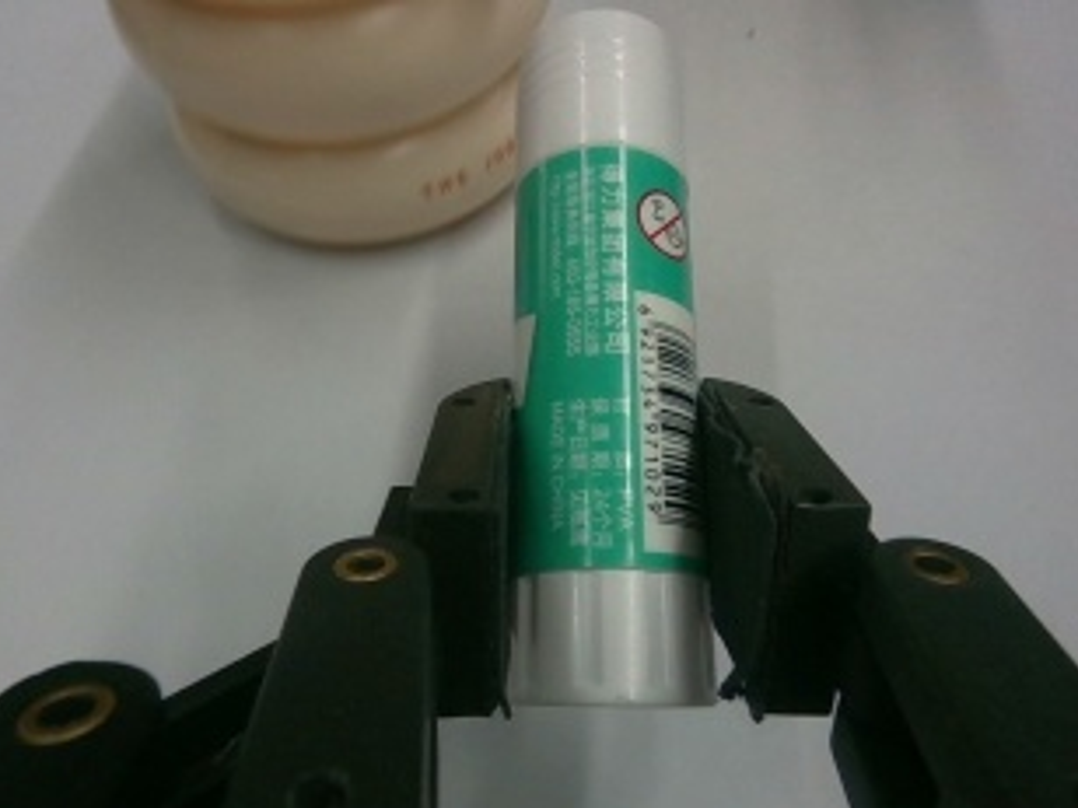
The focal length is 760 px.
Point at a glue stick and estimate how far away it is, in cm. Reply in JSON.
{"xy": [610, 648], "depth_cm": 7.5}
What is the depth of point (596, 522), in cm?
7.6
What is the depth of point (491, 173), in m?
0.189
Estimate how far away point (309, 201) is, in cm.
18.0
